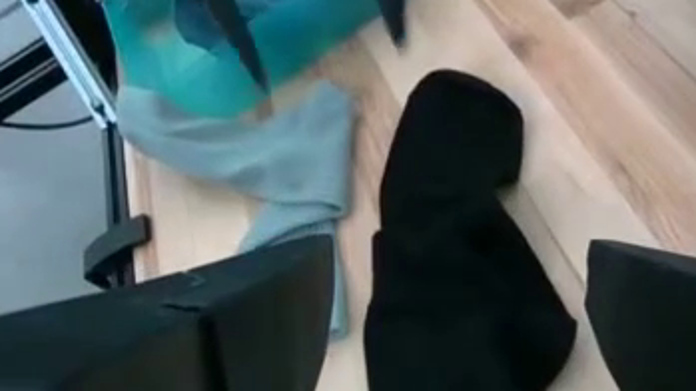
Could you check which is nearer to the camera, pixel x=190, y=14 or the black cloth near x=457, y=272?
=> black cloth near x=457, y=272
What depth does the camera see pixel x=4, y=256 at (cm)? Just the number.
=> 215.5
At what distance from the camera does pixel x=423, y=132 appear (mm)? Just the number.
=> 415
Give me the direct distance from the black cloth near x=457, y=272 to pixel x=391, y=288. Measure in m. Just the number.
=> 0.041
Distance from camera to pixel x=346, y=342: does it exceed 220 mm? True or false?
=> true
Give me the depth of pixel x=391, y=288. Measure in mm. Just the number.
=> 371
